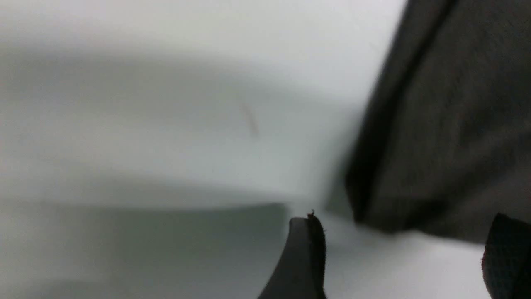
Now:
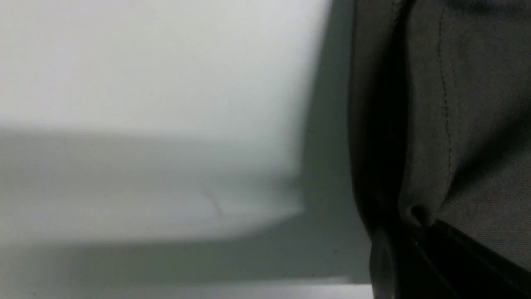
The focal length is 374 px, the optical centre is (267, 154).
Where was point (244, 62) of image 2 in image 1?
out of view
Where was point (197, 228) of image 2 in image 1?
[224, 156]
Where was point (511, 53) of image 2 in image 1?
out of view
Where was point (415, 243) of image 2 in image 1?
on the gripper
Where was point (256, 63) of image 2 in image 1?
out of view
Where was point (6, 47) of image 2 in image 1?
out of view
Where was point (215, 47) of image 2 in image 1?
out of view
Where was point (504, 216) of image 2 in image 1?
out of view
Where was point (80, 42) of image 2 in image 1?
out of view
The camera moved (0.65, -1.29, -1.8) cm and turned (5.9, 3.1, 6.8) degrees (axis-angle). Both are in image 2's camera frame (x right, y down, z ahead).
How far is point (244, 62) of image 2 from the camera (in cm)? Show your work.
In image 1: out of view, so can't triangulate
Estimated depth ≈ 14.2 cm
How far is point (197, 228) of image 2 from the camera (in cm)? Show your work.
In image 1: (224, 156)
Lens distortion: small
Corrected for the turn = (224, 156) rotated by (-5.9, -3.1, -6.8) degrees = (206, 201)
Parallax in y = 201 - 228 = -27 px
Pixels from centre = 201 - 154 = 47 px
Depth = (focal length × move down - pixels from centre × move ahead) / parallax = (374 × (-1.29) - 47 × (-1.8)) / (-27) = (-482.46 - (-84.6)) / (-27) = -397.86 / (-27) = 14.7 cm
